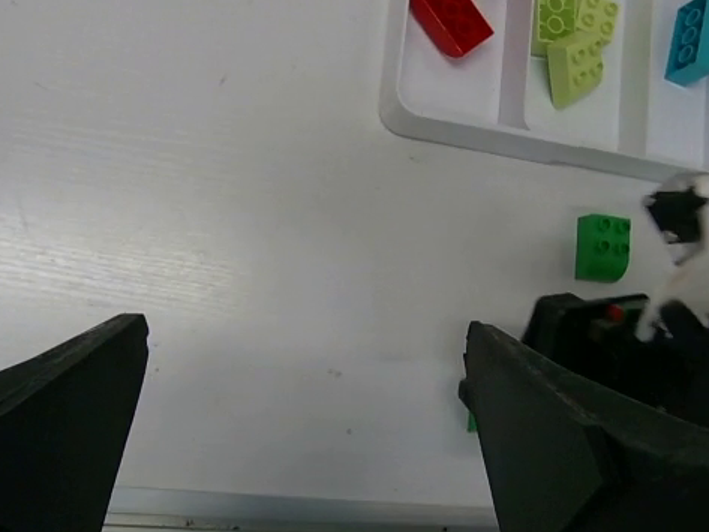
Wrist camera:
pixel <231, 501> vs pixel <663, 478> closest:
pixel <663, 478>
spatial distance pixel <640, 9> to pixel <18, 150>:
47.5 cm
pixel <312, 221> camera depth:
40.2 cm
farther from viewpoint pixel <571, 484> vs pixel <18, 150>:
pixel <18, 150>
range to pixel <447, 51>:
42.6 cm
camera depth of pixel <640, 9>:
47.7 cm
